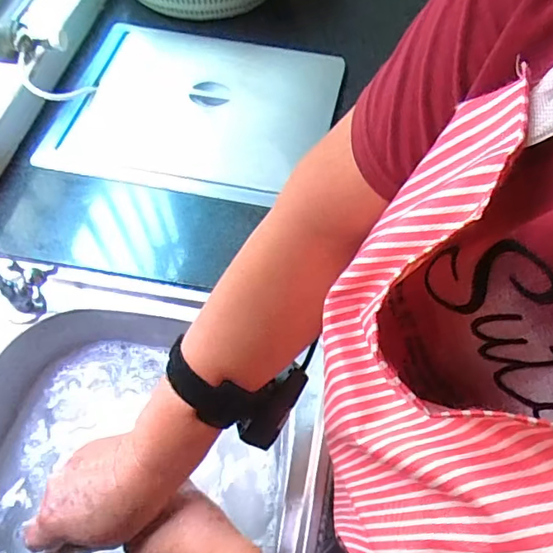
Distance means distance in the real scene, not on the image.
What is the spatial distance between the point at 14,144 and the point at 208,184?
24.3 centimetres

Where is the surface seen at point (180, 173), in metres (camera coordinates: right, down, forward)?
(-0.113, -0.120, 0.613)

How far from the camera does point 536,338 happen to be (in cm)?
17.3

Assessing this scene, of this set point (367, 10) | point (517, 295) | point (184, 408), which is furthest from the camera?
point (367, 10)

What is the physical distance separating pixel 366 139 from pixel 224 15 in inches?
23.81

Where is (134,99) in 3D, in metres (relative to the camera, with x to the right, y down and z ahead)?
(-0.180, -0.224, 0.674)

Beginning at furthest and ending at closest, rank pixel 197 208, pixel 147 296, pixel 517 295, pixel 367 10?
pixel 367 10 > pixel 197 208 > pixel 147 296 > pixel 517 295

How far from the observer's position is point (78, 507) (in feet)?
1.14

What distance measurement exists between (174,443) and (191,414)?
24mm

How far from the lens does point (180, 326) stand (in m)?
0.55

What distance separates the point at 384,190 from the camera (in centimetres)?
25.6

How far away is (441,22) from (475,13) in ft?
0.06

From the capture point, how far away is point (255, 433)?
14.84 inches

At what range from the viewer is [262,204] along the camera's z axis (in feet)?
1.95

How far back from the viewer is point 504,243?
0.17m

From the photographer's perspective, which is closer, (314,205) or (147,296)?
(314,205)

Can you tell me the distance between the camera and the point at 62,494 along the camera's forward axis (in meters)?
0.36

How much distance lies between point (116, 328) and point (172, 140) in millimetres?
236

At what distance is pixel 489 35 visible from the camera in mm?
184

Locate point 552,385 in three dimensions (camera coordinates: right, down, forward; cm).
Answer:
(10.2, 4.0, 17.8)

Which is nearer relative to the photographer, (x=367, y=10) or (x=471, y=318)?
(x=471, y=318)

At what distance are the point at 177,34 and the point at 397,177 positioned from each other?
0.63m

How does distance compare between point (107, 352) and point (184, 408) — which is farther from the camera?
point (107, 352)
